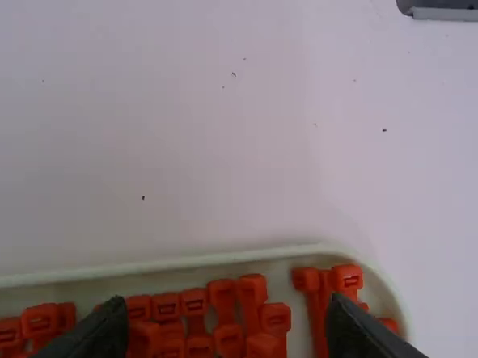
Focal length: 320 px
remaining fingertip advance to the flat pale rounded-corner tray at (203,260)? 1.6 cm.
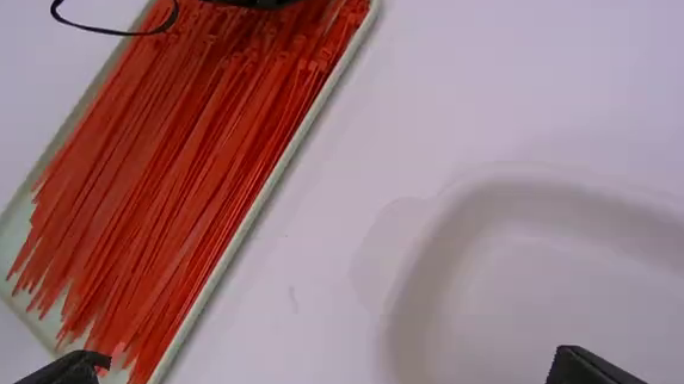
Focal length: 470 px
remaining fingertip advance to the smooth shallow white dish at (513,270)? 14.3 cm.
